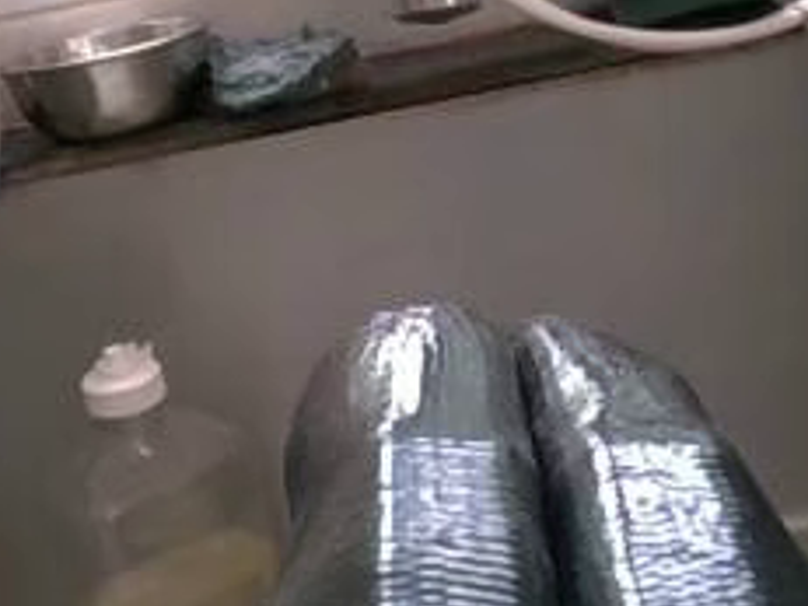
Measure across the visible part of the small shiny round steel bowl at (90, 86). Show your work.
Real size ≈ 7.4 cm
Endpoints: (18, 103), (203, 61)
Apparent size = √((203 - 18)² + (103 - 61)²) = 190 px
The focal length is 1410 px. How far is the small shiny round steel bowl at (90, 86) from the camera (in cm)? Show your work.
Depth = focal length · real size / apparent size = 1410 · 7.4 / 190 = 54.9 cm
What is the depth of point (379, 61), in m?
0.586
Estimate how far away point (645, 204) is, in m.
0.575
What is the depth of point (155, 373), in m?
0.507
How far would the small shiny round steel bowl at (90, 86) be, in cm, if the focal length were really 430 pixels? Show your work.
Depth = focal length · real size / apparent size = 430 · 7.4 / 190 = 16.7 cm
